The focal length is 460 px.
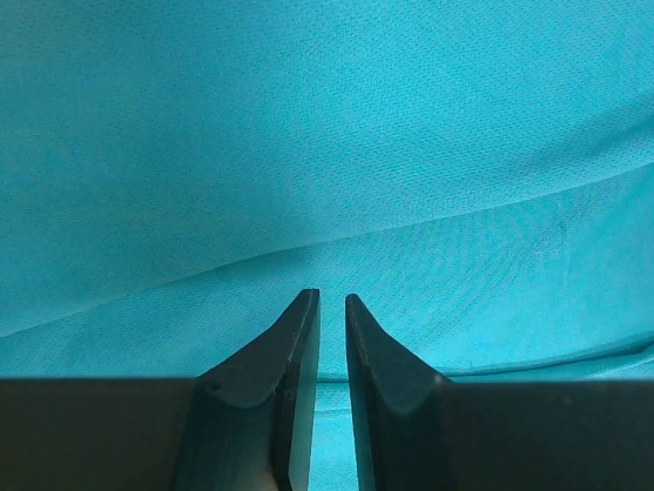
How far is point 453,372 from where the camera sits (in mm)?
212

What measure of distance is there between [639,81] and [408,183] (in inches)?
3.65

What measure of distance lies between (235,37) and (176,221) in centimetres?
6.3

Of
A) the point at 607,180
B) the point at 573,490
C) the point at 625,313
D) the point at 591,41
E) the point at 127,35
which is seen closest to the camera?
the point at 573,490

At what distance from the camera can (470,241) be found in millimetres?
183

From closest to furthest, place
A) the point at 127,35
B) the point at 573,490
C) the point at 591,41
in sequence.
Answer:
the point at 573,490, the point at 127,35, the point at 591,41

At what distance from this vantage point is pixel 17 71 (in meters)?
0.130

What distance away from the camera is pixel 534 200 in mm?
179

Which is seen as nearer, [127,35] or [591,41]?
[127,35]

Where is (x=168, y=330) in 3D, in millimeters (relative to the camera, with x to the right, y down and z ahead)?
(-61, 33, 177)

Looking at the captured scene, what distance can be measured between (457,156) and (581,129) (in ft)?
0.166

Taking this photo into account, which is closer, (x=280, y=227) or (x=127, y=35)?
(x=127, y=35)

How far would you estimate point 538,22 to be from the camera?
147 mm

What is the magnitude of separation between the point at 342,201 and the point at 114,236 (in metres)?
0.079

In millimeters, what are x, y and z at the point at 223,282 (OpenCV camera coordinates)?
(-38, 14, 172)

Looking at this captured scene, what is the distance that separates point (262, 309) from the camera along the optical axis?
18.0cm

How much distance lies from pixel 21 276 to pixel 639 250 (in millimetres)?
248

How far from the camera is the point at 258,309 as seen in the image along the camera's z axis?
0.180 m

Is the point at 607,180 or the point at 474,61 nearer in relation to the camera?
the point at 474,61

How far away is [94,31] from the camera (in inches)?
5.08

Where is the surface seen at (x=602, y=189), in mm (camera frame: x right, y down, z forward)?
(112, -23, 183)

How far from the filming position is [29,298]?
0.161 metres

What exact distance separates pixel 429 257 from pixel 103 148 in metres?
0.122
